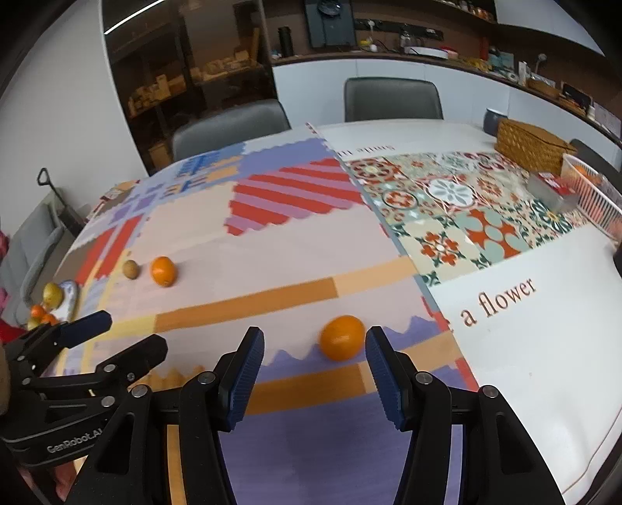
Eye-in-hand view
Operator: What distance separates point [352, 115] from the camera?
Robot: About 70.9 cm
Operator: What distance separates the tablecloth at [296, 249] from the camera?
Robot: About 25.6 cm
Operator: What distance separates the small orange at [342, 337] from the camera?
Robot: About 15.7 cm
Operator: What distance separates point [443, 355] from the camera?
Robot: About 15.4 cm
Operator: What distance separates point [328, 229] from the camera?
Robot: About 27.1 cm
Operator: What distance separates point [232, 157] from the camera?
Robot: About 50.8 cm
